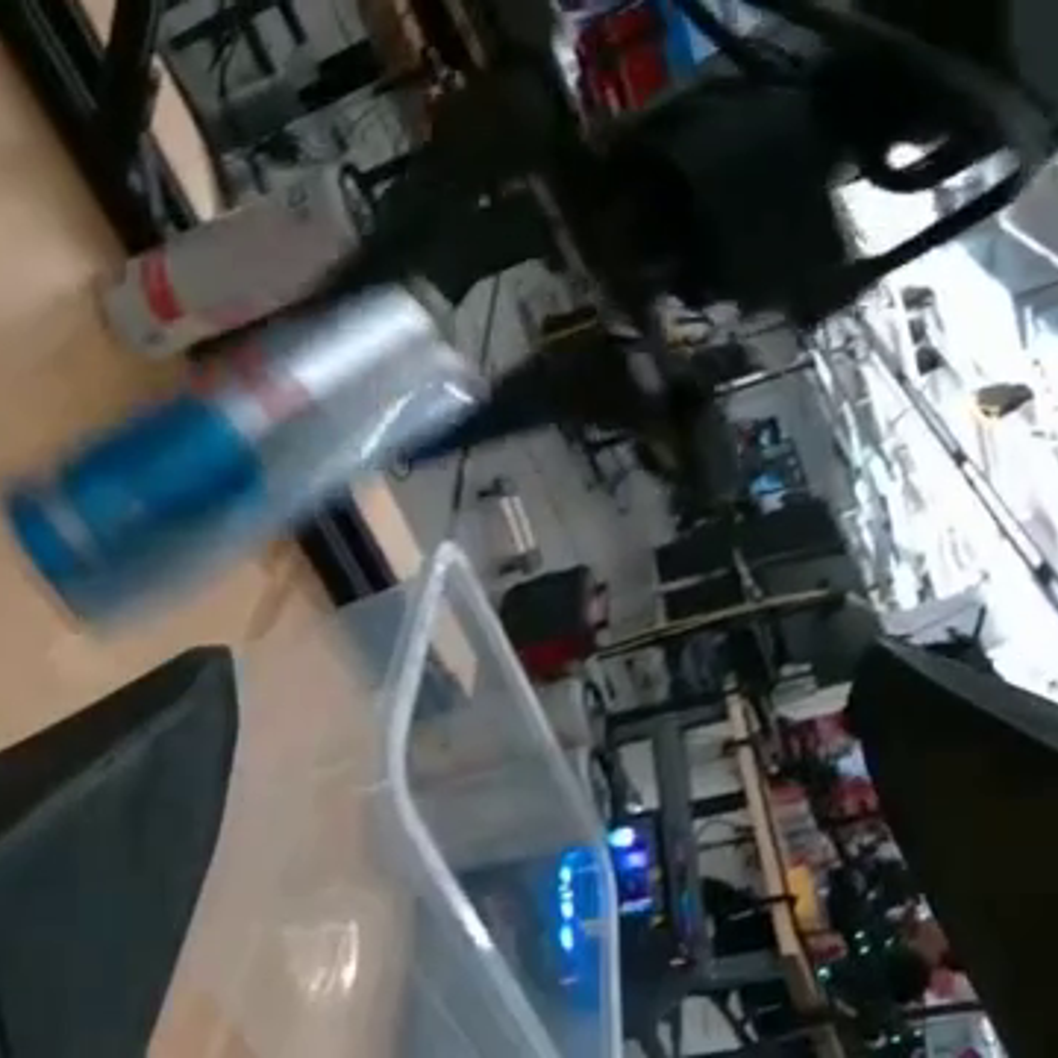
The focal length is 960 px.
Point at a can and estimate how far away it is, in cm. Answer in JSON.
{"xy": [221, 442], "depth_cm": 25.7}
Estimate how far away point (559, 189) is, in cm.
27.2
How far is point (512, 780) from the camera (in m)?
0.599
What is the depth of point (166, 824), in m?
0.084
